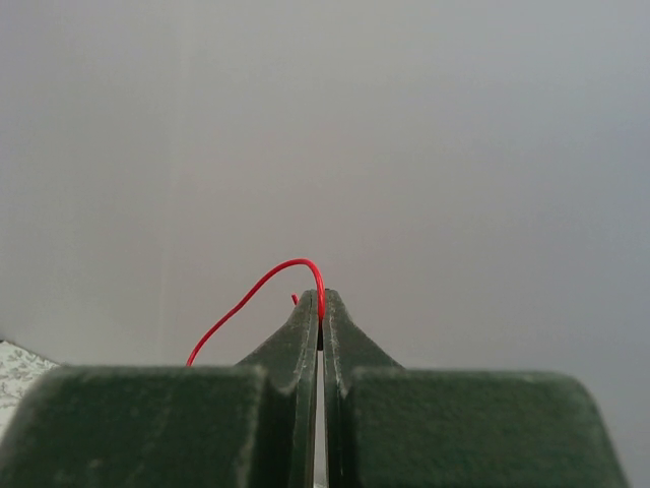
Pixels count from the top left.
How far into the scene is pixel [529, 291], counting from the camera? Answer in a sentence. The image puts pixel [529, 291] at a depth of 49.1 cm.
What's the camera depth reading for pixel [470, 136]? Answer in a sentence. From the lens, pixel [470, 136] is about 44.7 cm away.
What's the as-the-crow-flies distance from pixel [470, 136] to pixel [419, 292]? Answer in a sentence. The vector from pixel [470, 136] to pixel [419, 292] has a length of 20.5 cm.
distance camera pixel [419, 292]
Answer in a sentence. Measured from the camera, pixel [419, 292] is 52.9 cm away.
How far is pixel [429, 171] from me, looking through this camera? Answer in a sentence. Relative to the camera, pixel [429, 171] sits at a depth of 47.2 cm.
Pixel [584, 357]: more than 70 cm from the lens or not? no
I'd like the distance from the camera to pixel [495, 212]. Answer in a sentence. The distance from the camera to pixel [495, 212] comes out to 46.9 cm.
